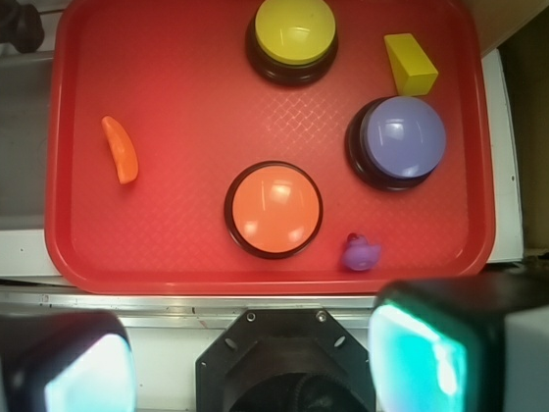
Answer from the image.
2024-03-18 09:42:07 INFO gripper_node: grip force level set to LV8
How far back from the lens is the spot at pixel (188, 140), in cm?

about 29.7 centimeters

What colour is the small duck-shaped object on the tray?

The small duck-shaped object is purple.

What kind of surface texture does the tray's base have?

A fine crosshatched texture

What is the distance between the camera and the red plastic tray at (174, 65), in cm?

about 30.4 centimeters

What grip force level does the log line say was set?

The grip force level was set to LV8.

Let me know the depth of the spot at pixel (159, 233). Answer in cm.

about 28.5 centimeters

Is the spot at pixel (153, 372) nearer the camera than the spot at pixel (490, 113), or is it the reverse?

the spot at pixel (153, 372)

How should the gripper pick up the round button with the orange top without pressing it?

Grip its dark base from the sides

